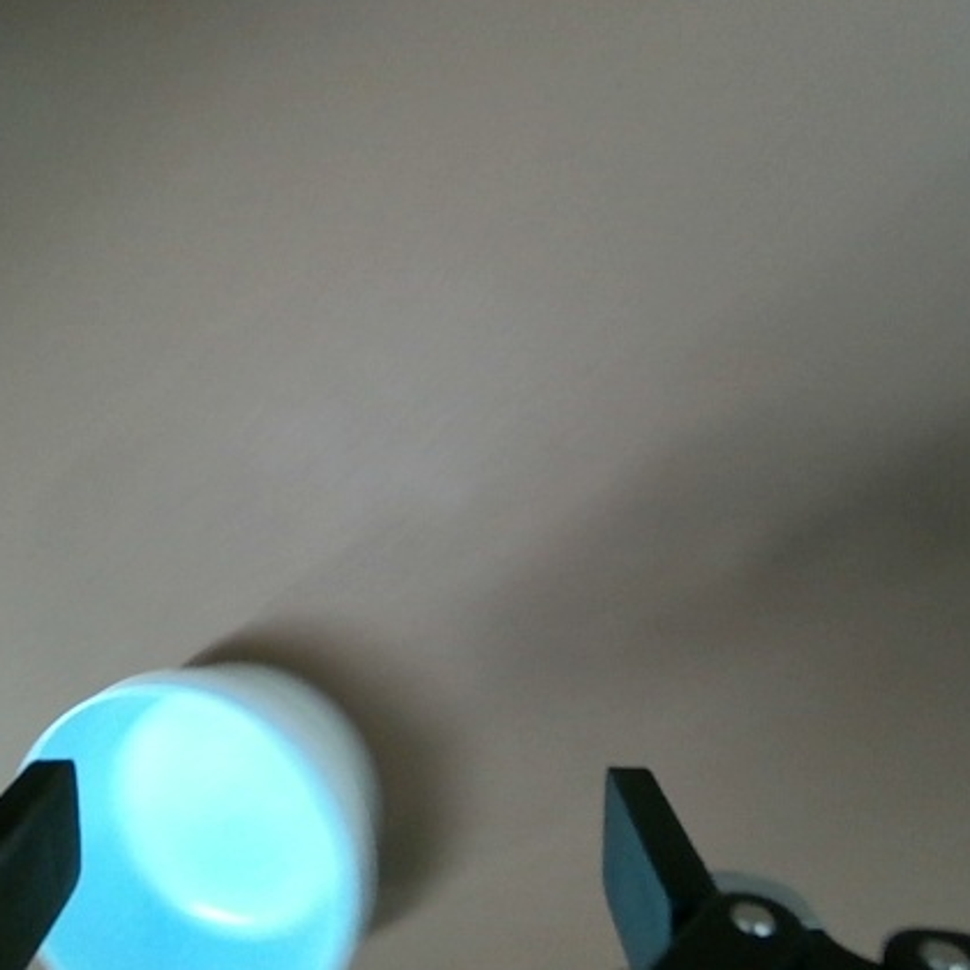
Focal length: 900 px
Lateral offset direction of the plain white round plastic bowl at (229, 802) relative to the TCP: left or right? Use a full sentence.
The lateral correction needed for the plain white round plastic bowl is to the left.
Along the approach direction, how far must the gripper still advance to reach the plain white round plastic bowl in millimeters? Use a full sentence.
The gripper's remaining advance to be level with the plain white round plastic bowl is 149 millimetres.
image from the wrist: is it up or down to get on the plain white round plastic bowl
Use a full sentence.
To be aimed dead at the plain white round plastic bowl, I should move in my camera view down.
